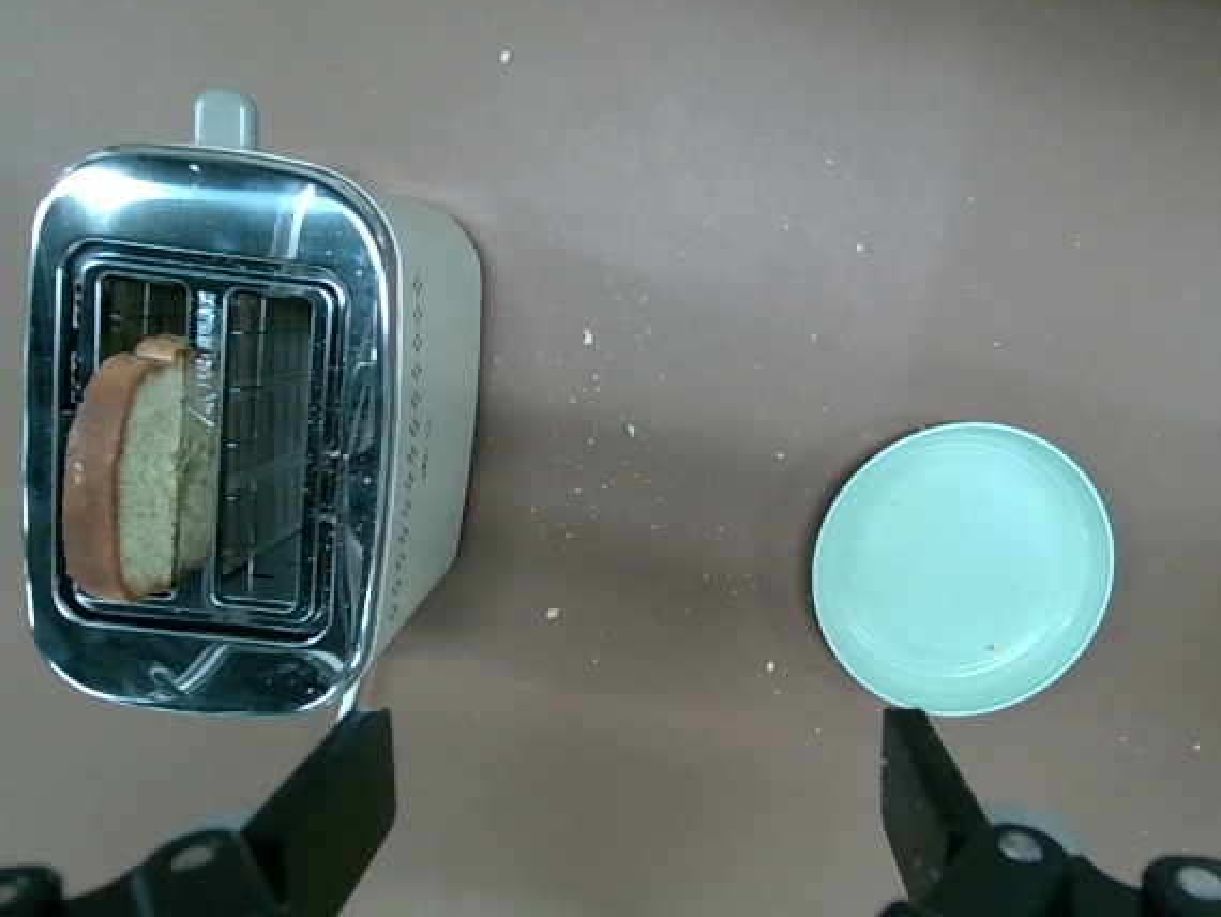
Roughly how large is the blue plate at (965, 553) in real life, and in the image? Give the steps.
Real span ≈ 19.8 cm
Edges: (815, 568), (1112, 568)
Span in pixels = 1112 - 815 = 297 px
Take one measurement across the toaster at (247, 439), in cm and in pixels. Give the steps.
Real span ≈ 24.2 cm
Edges: (235, 712), (261, 153)
Span in pixels = √((261 - 235)² + (712 - 153)²) = 560 px
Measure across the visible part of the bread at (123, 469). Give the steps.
Real span ≈ 5.7 cm
Edges: (65, 469), (215, 469)
Span in pixels = 215 - 65 = 150 px
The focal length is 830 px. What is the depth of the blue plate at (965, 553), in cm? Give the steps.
Depth = focal length · real span / span in pixels = 830 · 19.8 / 297 = 55.3 cm
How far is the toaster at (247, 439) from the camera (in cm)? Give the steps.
Depth = focal length · real span / span in pixels = 830 · 24.2 / 560 = 35.9 cm
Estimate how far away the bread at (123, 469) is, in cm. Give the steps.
Depth = focal length · real span / span in pixels = 830 · 5.7 / 150 = 31.5 cm
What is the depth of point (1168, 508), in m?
0.559
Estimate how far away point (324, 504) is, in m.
0.356
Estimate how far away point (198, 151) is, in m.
0.335
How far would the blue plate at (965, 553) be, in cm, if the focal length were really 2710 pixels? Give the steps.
Depth = focal length · real span / span in pixels = 2710 · 19.8 / 297 = 180.7 cm
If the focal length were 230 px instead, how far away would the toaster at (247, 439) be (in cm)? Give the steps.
Depth = focal length · real span / span in pixels = 230 · 24.2 / 560 = 9.9 cm
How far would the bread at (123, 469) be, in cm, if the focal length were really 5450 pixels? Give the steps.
Depth = focal length · real span / span in pixels = 5450 · 5.7 / 150 = 207.1 cm
